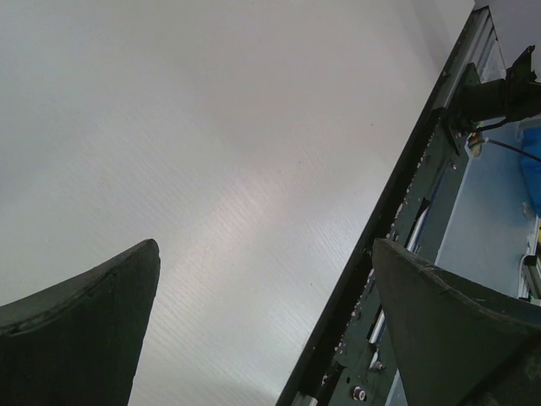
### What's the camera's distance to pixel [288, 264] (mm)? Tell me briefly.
333mm or so.

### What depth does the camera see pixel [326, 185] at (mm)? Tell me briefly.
It's about 377mm away.

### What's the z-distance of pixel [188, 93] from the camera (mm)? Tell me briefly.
Somewhere near 274mm.

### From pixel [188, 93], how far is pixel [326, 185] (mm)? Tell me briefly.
Approximately 171mm.

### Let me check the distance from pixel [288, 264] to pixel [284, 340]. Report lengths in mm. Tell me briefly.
Roughly 67mm.

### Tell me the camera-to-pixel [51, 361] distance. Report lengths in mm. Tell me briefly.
Somewhere near 75mm.

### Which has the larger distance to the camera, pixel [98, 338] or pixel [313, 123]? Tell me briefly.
Pixel [313, 123] is the more distant one.

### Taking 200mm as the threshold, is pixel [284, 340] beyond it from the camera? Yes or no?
Yes.

